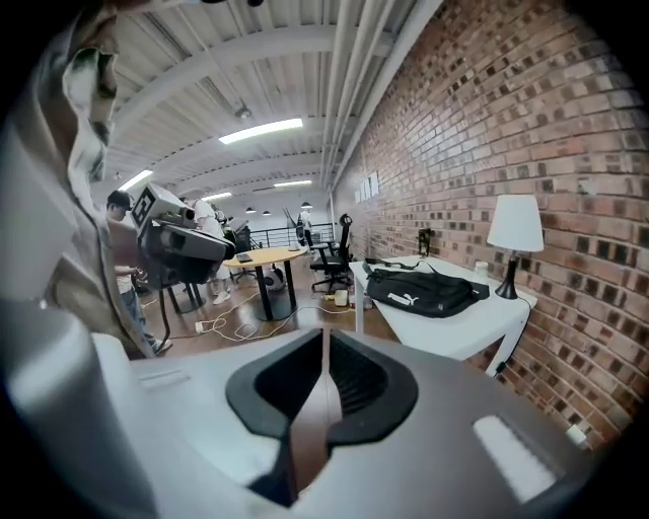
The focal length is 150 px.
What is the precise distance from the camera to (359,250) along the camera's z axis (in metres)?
3.135

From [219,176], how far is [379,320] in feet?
18.336

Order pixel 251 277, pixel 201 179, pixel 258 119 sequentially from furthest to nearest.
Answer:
pixel 201 179 → pixel 251 277 → pixel 258 119

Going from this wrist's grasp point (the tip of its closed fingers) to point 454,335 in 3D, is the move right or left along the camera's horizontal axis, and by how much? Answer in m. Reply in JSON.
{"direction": "right", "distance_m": 0.329}

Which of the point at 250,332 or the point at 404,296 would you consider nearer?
the point at 404,296

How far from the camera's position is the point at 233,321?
1619 mm

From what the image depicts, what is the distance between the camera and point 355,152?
2.562 meters

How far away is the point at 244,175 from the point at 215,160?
96.0 cm

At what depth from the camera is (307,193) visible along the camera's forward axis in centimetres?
482.3

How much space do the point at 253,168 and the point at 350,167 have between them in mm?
2900

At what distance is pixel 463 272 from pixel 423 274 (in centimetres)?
36.5

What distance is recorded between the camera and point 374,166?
5.944 feet

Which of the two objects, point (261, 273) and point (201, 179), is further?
point (201, 179)

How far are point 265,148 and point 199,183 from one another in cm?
272.2

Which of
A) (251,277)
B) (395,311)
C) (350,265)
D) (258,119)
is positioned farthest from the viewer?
(251,277)

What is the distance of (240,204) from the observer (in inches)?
185.58

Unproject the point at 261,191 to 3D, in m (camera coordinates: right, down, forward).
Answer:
(-2.184, -2.147, 4.652)

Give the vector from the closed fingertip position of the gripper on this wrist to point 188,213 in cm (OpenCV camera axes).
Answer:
(-22.5, -12.3, 9.3)

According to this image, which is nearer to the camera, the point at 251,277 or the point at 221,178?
the point at 251,277

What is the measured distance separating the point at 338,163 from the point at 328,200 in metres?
1.236

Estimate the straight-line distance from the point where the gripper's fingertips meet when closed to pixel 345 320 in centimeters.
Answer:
162.9

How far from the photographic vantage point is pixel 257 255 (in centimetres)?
160.2

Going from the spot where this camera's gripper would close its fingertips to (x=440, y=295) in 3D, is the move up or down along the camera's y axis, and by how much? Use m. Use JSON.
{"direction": "down", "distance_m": 0.074}

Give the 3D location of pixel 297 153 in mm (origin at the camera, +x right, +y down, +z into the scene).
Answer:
(-827, -2910, 3856)

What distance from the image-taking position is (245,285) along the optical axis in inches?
107.52

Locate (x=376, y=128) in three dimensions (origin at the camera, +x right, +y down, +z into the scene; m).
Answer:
(0.614, -1.560, 1.504)

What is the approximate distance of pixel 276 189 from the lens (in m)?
4.683
